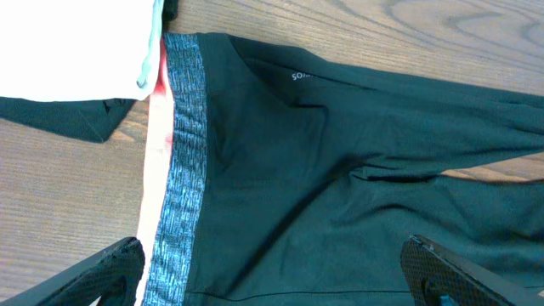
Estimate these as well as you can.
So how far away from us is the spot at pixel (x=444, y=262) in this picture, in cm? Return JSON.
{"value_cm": 7.3}

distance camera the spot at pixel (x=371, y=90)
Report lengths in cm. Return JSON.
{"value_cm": 35.7}

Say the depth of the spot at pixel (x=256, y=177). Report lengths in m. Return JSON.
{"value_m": 0.299}

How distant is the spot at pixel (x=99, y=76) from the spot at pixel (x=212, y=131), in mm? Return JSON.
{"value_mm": 110}

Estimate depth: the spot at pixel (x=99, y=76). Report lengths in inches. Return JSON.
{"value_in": 9.1}

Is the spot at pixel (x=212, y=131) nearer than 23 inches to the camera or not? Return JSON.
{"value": true}

